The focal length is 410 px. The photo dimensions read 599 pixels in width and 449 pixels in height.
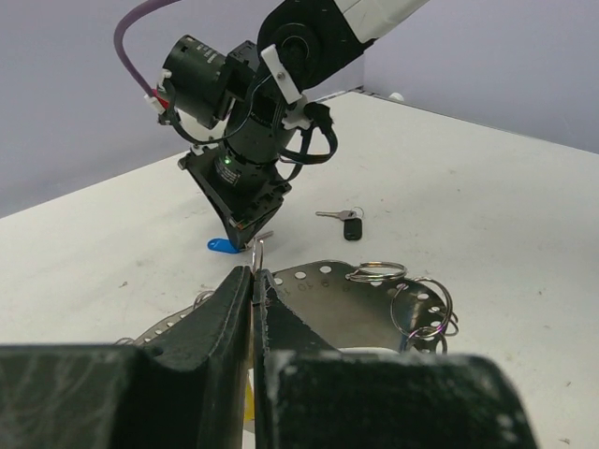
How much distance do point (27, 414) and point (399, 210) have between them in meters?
0.529

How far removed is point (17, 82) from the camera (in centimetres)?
55.5

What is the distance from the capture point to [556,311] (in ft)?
1.272

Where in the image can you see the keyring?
(378,276)

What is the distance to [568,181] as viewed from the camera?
0.571m

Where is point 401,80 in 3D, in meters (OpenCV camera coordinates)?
(0.225, -0.319, 0.921)

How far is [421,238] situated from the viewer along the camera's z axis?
48.9 centimetres

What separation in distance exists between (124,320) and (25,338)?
0.331ft

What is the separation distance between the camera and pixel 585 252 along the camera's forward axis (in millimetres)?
454

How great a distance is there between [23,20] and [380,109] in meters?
0.627

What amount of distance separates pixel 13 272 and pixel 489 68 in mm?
830

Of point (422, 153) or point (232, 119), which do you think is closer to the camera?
point (232, 119)

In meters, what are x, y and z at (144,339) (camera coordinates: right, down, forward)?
(-0.151, 0.111, 0.380)

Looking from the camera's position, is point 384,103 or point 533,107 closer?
point 533,107

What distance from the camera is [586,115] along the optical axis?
0.676m

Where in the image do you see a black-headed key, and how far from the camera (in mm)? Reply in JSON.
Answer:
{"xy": [347, 225], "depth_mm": 508}

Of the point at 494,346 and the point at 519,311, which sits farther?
the point at 519,311

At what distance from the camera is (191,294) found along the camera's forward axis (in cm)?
42.9

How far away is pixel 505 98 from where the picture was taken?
0.761m
